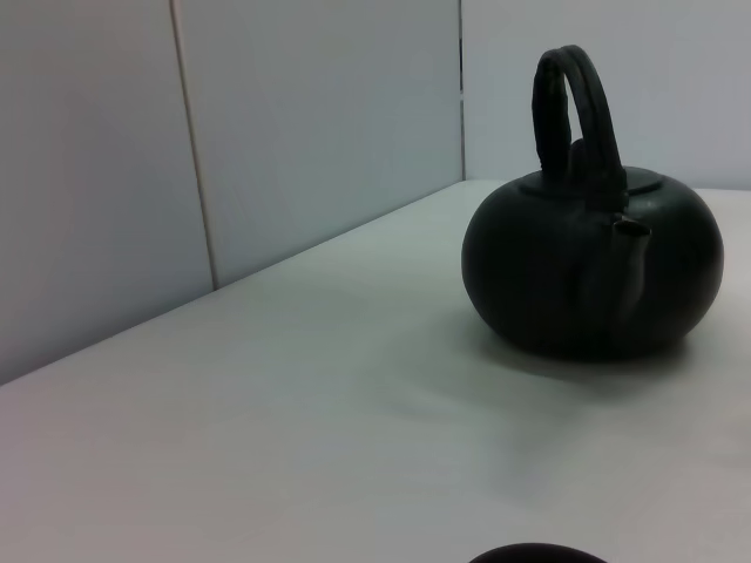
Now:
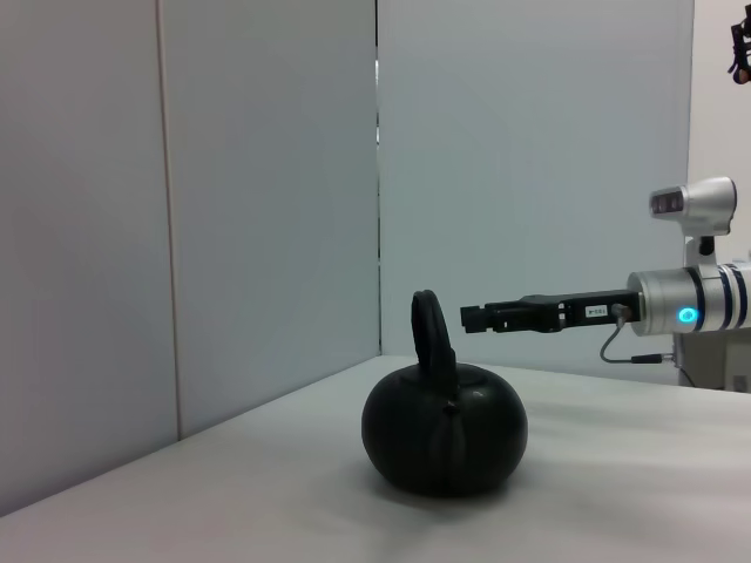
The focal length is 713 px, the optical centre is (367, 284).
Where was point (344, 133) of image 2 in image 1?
out of view
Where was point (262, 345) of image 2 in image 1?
[314, 167]
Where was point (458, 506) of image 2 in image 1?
[616, 373]
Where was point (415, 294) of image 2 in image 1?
[546, 57]
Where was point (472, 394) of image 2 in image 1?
[644, 206]
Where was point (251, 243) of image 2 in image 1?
[290, 21]
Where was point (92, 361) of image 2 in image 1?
[74, 184]
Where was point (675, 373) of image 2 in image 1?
out of view
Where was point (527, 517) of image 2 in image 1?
[732, 390]
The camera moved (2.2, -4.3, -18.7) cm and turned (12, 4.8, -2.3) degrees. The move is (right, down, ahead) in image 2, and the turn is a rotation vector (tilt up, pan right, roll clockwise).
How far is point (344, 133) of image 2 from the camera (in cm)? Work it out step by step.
In image 1: out of view, so can't triangulate
Estimated depth ~ 90.7 cm
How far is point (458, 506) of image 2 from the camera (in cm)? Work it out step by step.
In image 1: (616, 373)
Lens distortion: small
Corrected for the turn = (616, 373) rotated by (-12, -4.8, 2.3) degrees = (554, 536)
Parallax in x = 554 - 458 = 96 px
Pixels from centre = 554 - 367 = 187 px
Depth = (focal length * move right - pixels from centre * move ahead) / parallax = (713 * 2.2 - 187 * (-18.7)) / 96 = (1568.6 - (-3496.9)) / 96 = 5065.5 / 96 = 52.8 cm
